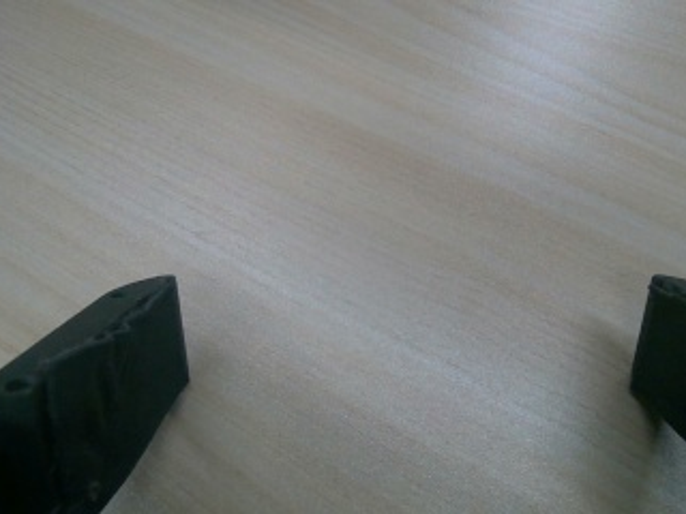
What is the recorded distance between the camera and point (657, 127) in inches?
5.10

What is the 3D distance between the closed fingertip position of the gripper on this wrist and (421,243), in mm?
13

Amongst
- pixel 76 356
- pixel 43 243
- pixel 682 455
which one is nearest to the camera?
pixel 76 356

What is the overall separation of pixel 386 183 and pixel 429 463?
0.07 meters

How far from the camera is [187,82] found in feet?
0.47

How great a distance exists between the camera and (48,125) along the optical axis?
0.459 feet

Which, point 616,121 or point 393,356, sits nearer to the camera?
point 393,356

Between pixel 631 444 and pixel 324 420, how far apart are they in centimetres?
6.6

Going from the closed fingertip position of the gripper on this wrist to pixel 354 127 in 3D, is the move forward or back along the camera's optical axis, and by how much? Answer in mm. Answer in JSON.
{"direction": "forward", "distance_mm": 23}

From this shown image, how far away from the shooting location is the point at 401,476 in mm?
96

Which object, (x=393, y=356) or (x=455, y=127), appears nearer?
(x=393, y=356)

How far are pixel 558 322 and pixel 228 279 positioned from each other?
0.262 ft

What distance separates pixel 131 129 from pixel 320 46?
0.06 meters

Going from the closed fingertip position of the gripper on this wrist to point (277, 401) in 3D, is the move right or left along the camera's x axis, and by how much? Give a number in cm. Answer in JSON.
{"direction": "left", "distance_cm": 2.9}

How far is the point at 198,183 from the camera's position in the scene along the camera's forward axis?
129 mm

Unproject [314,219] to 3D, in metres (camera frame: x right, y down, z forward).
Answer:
(-0.007, -0.010, 0.122)

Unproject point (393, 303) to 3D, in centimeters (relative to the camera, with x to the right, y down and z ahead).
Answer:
(1.2, 1.1, 11.1)

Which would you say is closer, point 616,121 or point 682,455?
point 682,455

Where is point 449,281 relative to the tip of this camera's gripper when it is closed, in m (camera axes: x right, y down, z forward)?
(0.012, 0.000, 0.001)

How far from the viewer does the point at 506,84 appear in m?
0.14

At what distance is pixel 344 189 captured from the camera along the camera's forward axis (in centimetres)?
12.6

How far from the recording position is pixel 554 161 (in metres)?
0.13

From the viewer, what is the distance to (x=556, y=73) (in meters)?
0.14

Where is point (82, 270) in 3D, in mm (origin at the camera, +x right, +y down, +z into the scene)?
(-65, 3, 119)

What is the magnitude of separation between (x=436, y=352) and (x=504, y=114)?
7.4 cm

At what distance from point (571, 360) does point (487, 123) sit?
0.07 metres

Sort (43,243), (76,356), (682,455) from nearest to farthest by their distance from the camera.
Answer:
(76,356), (682,455), (43,243)
